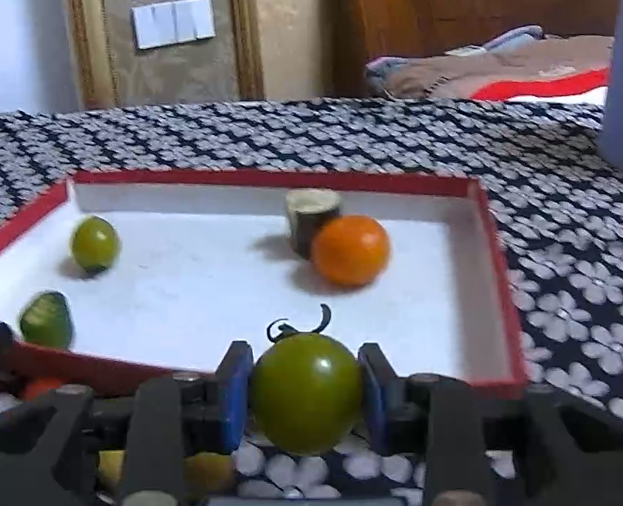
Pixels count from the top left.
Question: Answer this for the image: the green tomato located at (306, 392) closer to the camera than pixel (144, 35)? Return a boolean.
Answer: True

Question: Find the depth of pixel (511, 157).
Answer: 0.476m

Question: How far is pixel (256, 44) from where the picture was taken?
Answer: 1.137m

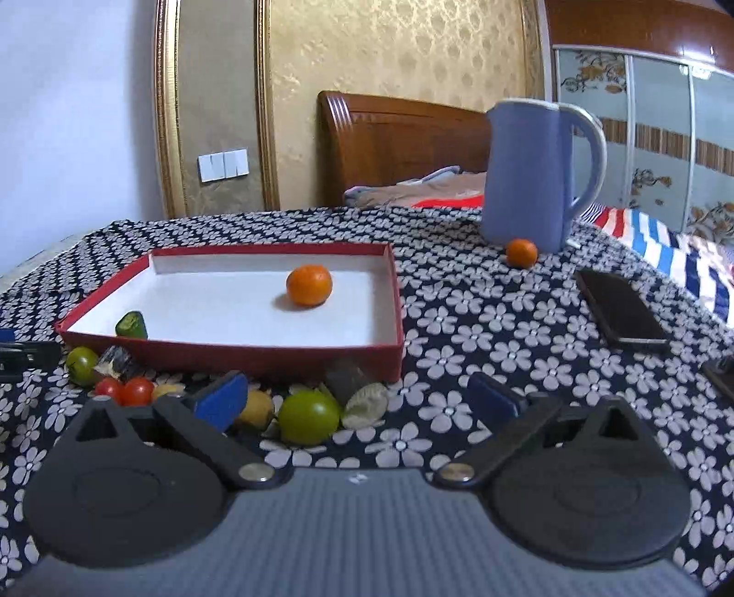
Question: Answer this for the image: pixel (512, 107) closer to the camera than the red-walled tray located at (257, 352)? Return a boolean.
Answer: False

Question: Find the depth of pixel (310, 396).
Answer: 0.187m

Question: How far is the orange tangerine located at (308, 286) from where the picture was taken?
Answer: 0.315m

